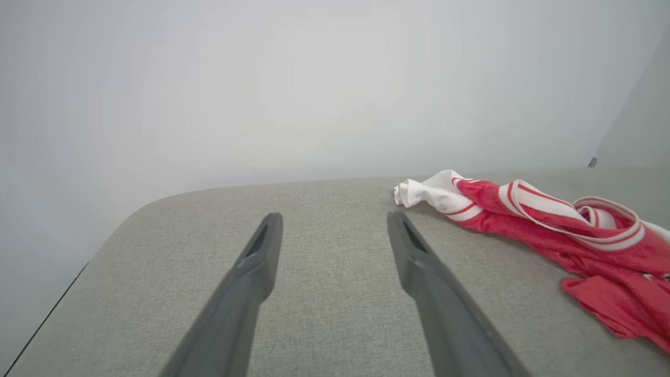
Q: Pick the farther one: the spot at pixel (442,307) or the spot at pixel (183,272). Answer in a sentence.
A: Depth comparison of the spot at pixel (442,307) and the spot at pixel (183,272): the farther is the spot at pixel (183,272).
